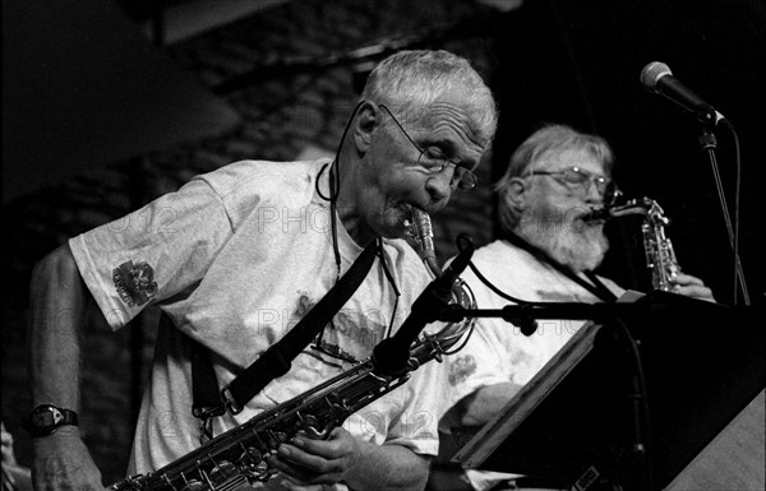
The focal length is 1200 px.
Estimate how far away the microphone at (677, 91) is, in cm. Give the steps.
Edges: (645, 65), (714, 127)
Actual size across the view: about 23.7 cm
Apparent size = sqrt((714 - 645)^2 + (127 - 65)^2) = 93 px
Distance = focal length * actual size / apparent size = 1200 * 23.7 / 93 = 305.8 cm
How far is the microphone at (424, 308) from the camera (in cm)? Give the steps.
Edges: (464, 238), (380, 376)
Actual size across the view: about 28.9 cm
Apparent size = sqrt((464 - 380)^2 + (376 - 238)^2) = 162 px
Distance = focal length * actual size / apparent size = 1200 * 28.9 / 162 = 214.1 cm
